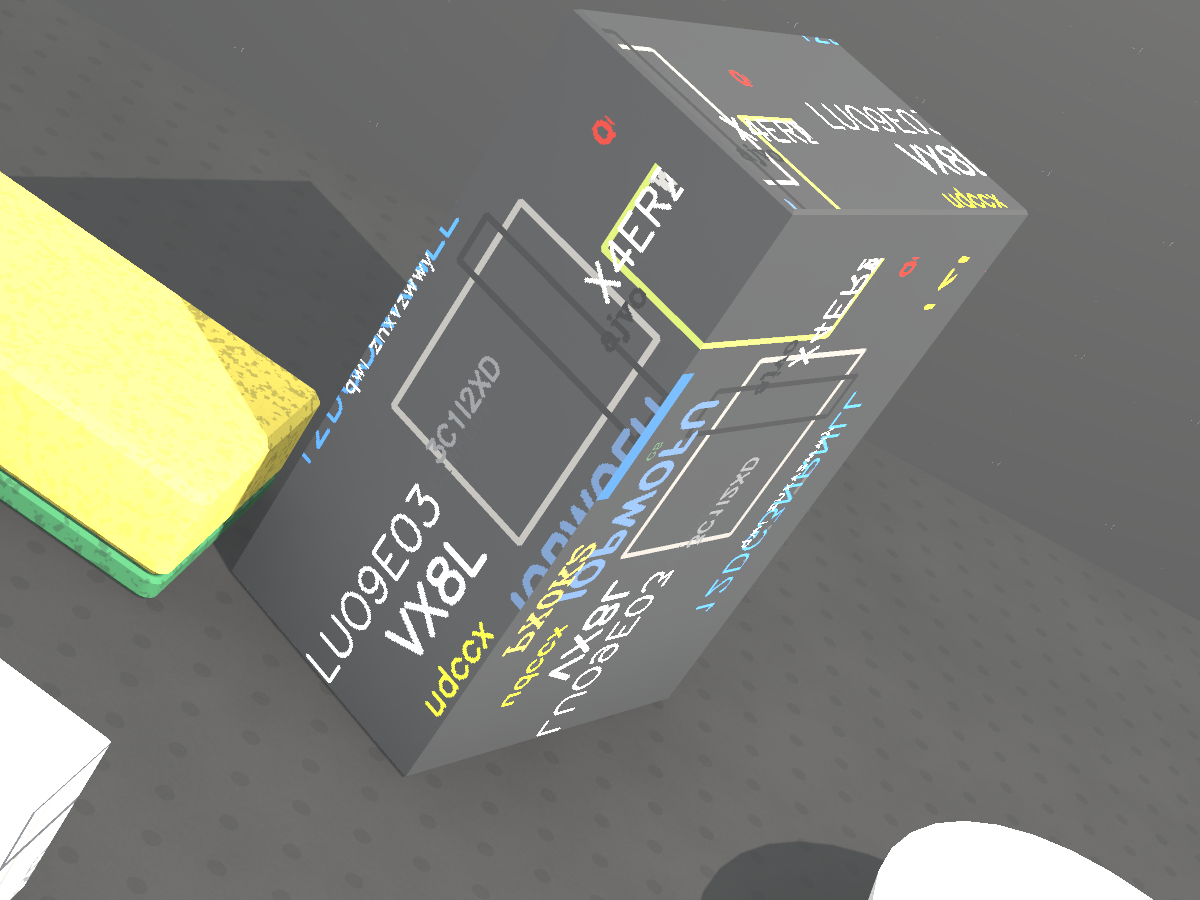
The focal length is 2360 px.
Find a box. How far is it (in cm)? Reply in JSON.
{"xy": [617, 380], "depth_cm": 45.7}
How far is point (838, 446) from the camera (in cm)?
53.4
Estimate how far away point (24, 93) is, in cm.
64.7
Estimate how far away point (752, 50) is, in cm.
49.6
